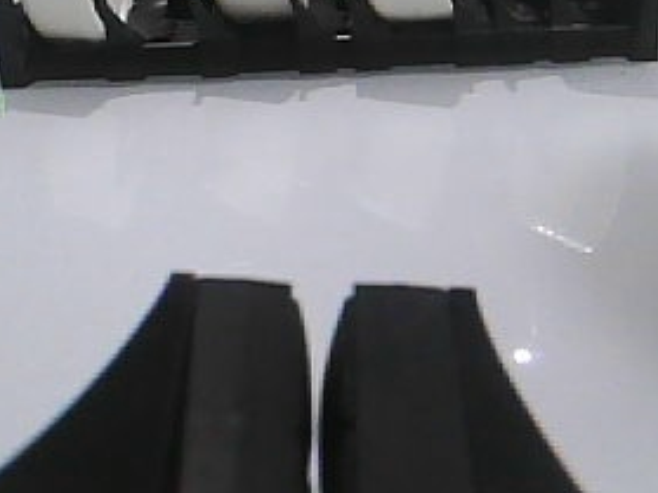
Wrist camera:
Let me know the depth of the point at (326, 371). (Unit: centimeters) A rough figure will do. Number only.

12

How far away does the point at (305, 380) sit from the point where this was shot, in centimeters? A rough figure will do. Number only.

10

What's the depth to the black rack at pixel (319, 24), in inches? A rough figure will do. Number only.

27

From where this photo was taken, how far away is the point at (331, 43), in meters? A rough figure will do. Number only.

0.69

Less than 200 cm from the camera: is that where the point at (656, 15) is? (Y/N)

Y

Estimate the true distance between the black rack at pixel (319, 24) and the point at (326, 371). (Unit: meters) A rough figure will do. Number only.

0.60

